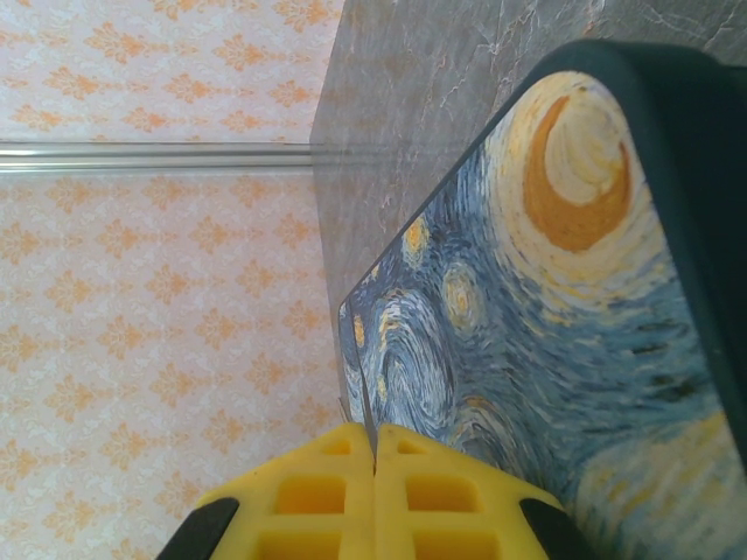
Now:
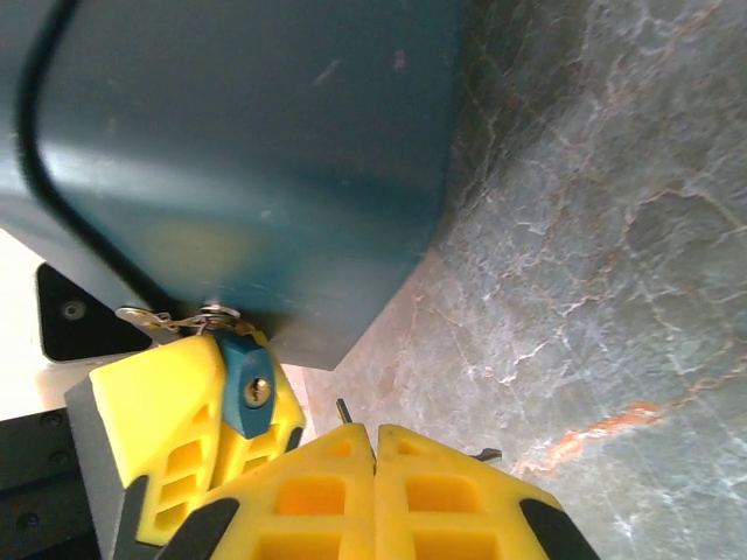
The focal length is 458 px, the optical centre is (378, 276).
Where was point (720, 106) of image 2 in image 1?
out of view
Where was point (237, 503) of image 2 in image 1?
on the gripper
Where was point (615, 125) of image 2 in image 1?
out of view
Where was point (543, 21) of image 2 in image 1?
out of view
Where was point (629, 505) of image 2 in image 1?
out of view
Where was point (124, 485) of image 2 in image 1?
out of view
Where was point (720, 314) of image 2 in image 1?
out of view
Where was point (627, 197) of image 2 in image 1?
out of view
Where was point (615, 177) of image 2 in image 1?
out of view
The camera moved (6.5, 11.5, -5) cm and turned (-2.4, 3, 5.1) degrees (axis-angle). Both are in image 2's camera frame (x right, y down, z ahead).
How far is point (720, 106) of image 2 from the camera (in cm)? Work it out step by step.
Same point in image 1: out of view, so can't triangulate
Depth by eye ≈ 8.5 cm
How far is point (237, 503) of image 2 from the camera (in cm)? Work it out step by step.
Same point in image 1: it moves with the camera, so can't triangulate
Depth by eye ≈ 6.3 cm
